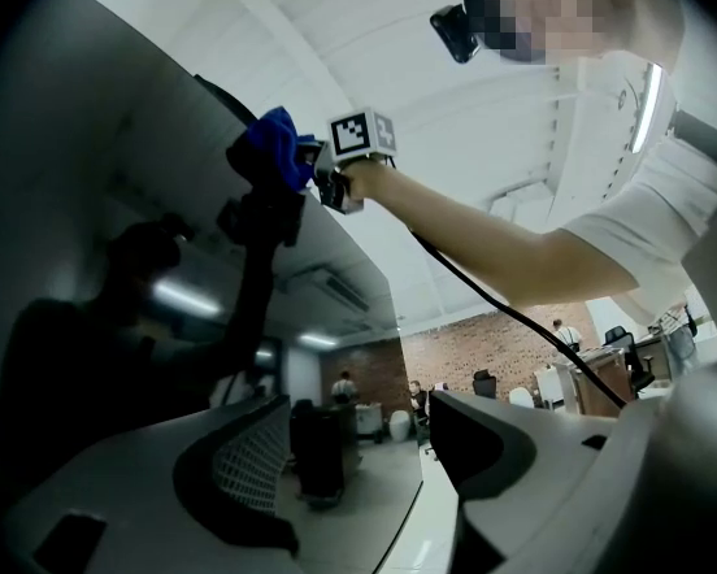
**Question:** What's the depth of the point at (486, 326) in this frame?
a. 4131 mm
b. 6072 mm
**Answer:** a.

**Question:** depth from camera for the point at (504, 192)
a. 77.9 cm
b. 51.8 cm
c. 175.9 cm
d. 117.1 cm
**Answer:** c.

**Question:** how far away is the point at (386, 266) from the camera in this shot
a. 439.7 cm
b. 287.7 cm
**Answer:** b.

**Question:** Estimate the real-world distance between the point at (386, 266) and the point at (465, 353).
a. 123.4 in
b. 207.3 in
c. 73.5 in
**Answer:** a.

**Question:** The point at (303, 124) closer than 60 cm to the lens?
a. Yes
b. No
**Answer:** b.

